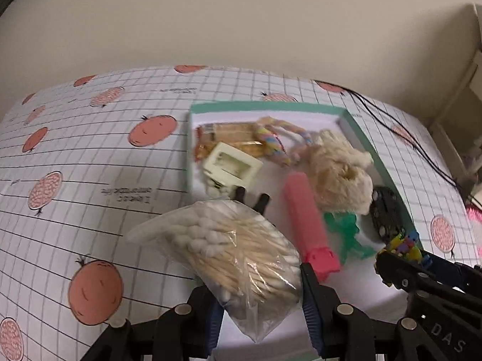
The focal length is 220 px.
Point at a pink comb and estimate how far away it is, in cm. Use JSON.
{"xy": [310, 238], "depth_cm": 18.4}
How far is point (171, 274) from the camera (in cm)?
17.8
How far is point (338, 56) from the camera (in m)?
0.375
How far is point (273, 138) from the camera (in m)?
0.221
